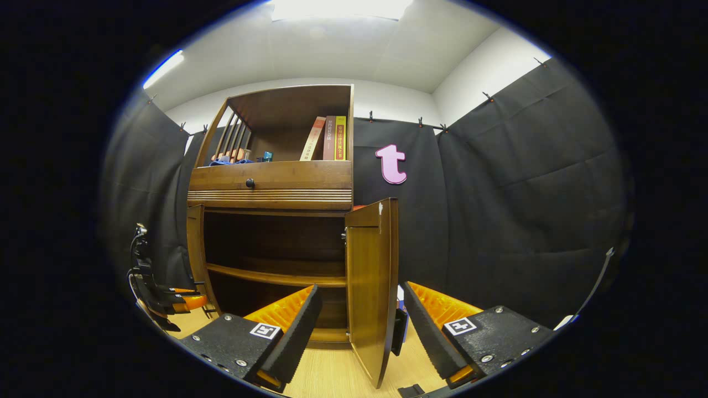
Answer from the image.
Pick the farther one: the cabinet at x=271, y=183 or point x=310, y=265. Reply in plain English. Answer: Point x=310, y=265 lies farther out.
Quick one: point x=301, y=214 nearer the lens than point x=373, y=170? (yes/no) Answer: yes
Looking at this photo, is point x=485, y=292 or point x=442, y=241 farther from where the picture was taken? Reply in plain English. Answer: Probably point x=442, y=241.
